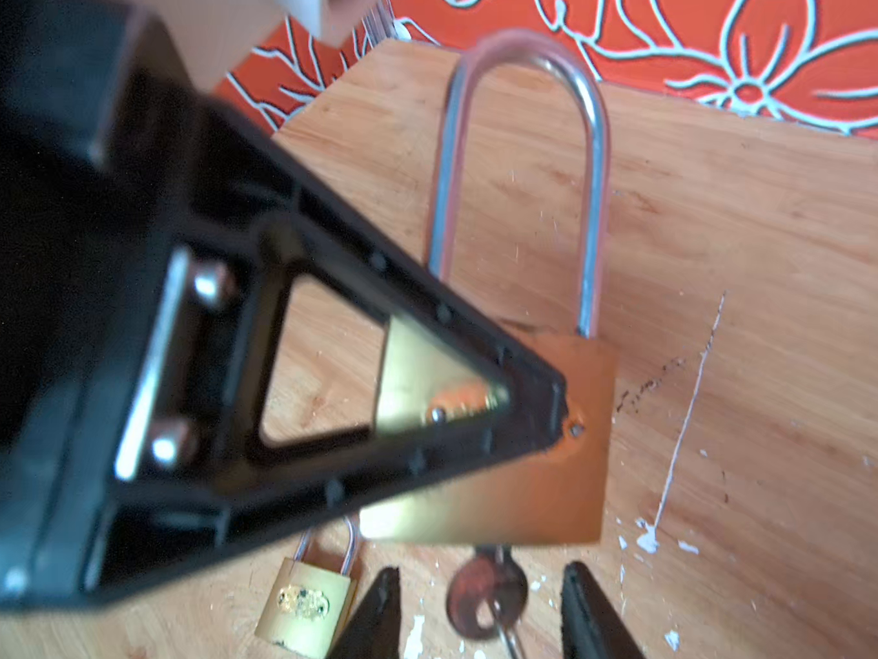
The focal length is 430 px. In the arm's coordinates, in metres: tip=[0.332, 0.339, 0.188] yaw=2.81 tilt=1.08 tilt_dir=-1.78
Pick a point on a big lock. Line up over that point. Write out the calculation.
Big lock: at (521, 474)
Where the gripper would land: (484, 590)
Gap right in the picture ≈ 0.011 m
Gap up in the picture ≈ 0.020 m
Picture right, in the arm's axes = (cos(yaw), sin(yaw)) = (cos(2.81), sin(2.81)) = (-0.946, 0.326)
Picture up, in the arm's axes = (-sin(yaw), cos(yaw)) = (-0.326, -0.946)
Move = gap right * picture right + gap up * picture up = 0.011 * (-0.946, 0.326) + 0.020 * (-0.326, -0.946) = (-0.017, -0.015) m
Goal = tip + move = (0.332, 0.339) + (-0.017, -0.015) = (0.315, 0.324) m
Distance to move = sqrt((-0.017)^2 + (-0.015)^2) = 0.023 m
Lined up before the move (within 0.02 m)? 0.023 >= 0.02, so no
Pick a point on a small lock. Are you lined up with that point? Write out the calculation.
Small lock: at (307, 601)
Where the gripper would land: (484, 590)
Gap right in the picture ≈ -0.134 m
Gap up in the picture ≈ 0.013 m (measured parallel to the ground, though from here the point appears below the landing spot)
Picture right, in the arm's axes = (cos(yaw), sin(yaw)) = (cos(2.81), sin(2.81)) = (-0.946, 0.326)
Picture up, in the arm's axes = (-sin(yaw), cos(yaw)) = (-0.326, -0.946)
Move = gap right * picture right + gap up * picture up = -0.134 * (-0.946, 0.326) + 0.013 * (-0.326, -0.946) = (0.123, -0.056) m
Goal = tip + move = (0.332, 0.339) + (0.123, -0.056) = (0.455, 0.283) m
Distance to move = sqrt(0.123^2 + (-0.056)^2) = 0.135 m
Lined up (within 0.02 m)? 0.135 >= 0.02, so no
